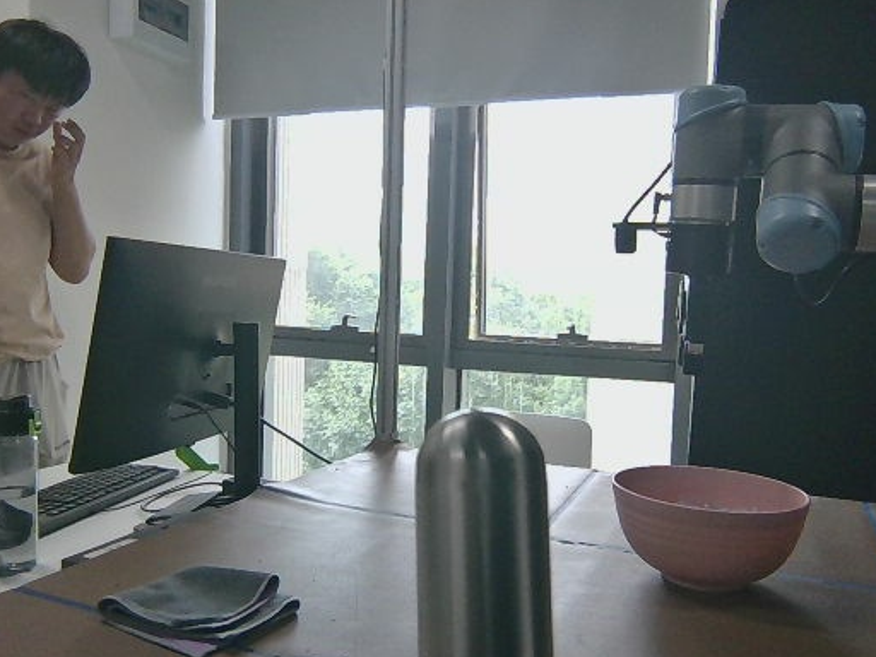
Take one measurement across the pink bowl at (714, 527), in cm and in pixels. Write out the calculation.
True size ≈ 16.7 cm
Edges: (620, 519), (797, 538)
Size in pixels = √((797 - 620)² + (538 - 519)²) = 178 px
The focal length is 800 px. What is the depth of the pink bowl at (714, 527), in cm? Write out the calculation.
Distance = focal length × true size / size in pixels = 800 × 16.7 / 178 = 75.1 cm
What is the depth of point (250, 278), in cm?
139.4
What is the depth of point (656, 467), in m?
0.93
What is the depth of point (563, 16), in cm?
252.4
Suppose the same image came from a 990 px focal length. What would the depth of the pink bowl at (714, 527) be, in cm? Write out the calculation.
Distance = focal length × true size / size in pixels = 990 × 16.7 / 178 = 92.9 cm
